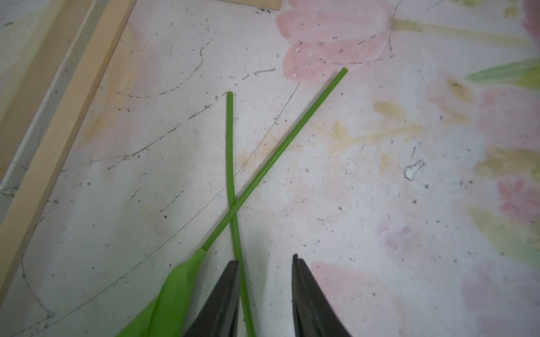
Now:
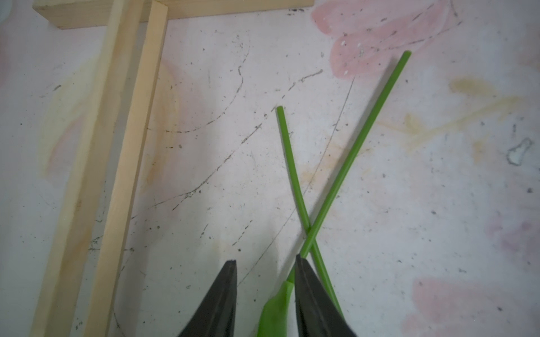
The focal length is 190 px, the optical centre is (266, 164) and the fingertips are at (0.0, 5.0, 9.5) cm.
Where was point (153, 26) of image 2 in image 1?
out of view
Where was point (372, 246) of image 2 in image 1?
[285, 229]
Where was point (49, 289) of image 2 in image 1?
out of view
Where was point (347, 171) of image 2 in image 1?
[275, 161]
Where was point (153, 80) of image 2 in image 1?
[112, 39]
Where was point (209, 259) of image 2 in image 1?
[134, 221]
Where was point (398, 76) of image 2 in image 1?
[334, 88]
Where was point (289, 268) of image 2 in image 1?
[206, 239]
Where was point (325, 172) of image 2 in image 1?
[259, 159]
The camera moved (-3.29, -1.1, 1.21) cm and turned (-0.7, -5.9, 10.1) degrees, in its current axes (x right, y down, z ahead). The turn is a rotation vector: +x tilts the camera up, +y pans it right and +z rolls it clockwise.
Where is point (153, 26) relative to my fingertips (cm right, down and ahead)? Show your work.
Same point in image 1: out of view, so can't triangulate
Estimated depth ≈ 15.9 cm
Right of the camera ≈ -9.4 cm
Down from the camera ≈ -10.9 cm
From the fingertips = (right, down, depth) - fingertips = (-9.4, -10.9, 15.9) - (0.0, 5.0, 9.5) = (-9.4, -15.9, 6.4) cm
Would closing now pinch that exact spot? no
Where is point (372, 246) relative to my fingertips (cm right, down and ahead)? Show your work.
Same point in image 1: (285, 229)
Lens distortion: small
With the camera's turn undone = (285, 229) rotated by (0.7, 5.9, -10.1) degrees = (316, 221)
Shift in x = 316 - 372 = -56 px
Pixels from centre = 316 - 266 = 50 px
Depth = (focal length × move right - pixels from centre × move ahead) / shift = (190 × (-3.29) - 50 × 1.21) / (-56) = (-625.1 - 60.5) / (-56) = -685.6 / (-56) = 12.2 cm
Right of the camera ≈ 6.9 cm
Down from the camera ≈ 5.0 cm
From the fingertips = (right, down, depth) - fingertips = (6.9, 5.0, 12.2) - (0.0, 5.0, 9.5) = (6.9, 0.0, 2.7) cm
Would closing now pinch that exact spot? no
